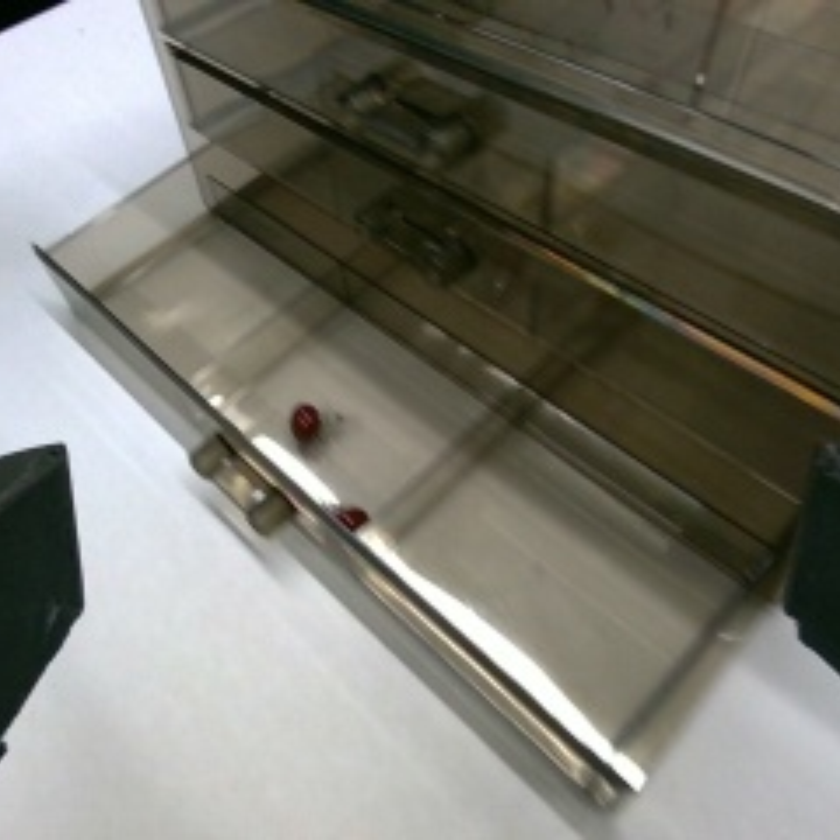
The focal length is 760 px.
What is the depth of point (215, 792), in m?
0.171
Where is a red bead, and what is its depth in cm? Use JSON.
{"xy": [306, 414], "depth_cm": 21.8}
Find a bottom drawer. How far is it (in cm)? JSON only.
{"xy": [491, 526], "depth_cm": 20.2}
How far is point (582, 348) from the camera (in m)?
0.177
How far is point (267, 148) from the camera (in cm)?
23.0
